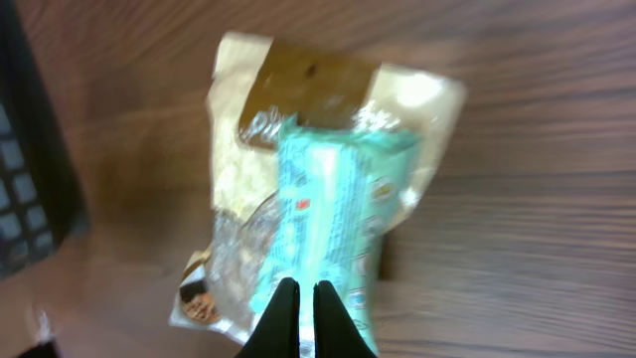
### Which is nearer in depth, the spot at [246, 249] or the spot at [480, 262]?
(A) the spot at [480, 262]
(B) the spot at [246, 249]
A

### From this vantage point, how far off is the spot at [465, 69]?
(A) 680mm
(B) 323mm
(C) 1433mm
(D) 153mm
D

### Is the spot at [504, 117] more distant from the camera than 80mm?
(A) Yes
(B) No
A

### Let me know how far beyond the spot at [376, 184] the spot at [194, 276] sits along the viewing direction.
(A) 142mm
(B) 96mm
(C) 314mm
(D) 211mm
B

### distance from the spot at [504, 117] to the spot at [194, 276]?
(A) 111mm
(B) 26mm
(C) 53mm
(D) 229mm
D

### How far back from the lens is the spot at [581, 189]?
(A) 277mm
(B) 532mm
(C) 144mm
C

